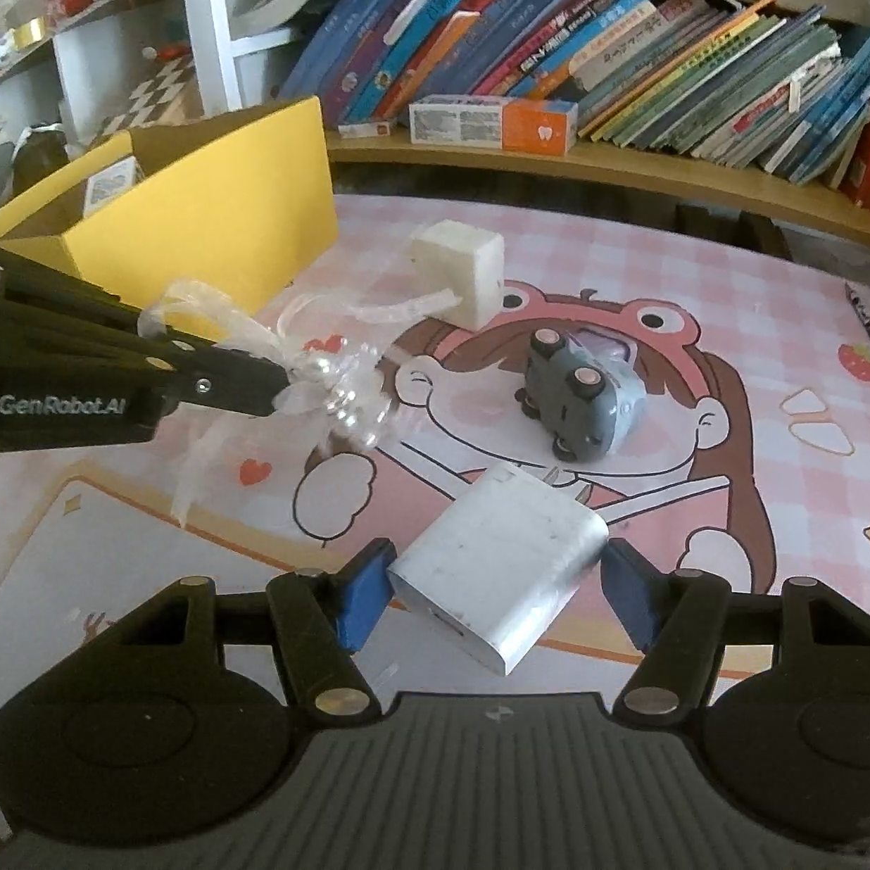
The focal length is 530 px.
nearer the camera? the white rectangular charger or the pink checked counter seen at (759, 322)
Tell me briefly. The white rectangular charger.
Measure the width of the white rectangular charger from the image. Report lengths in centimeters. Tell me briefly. Maybe 4.0 cm.
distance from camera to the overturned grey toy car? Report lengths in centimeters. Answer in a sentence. I'd say 20.5 cm.
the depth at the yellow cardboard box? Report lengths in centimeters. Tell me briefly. Roughly 26.6 cm from the viewpoint.
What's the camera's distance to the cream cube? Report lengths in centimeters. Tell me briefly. 27.1 cm from the camera.
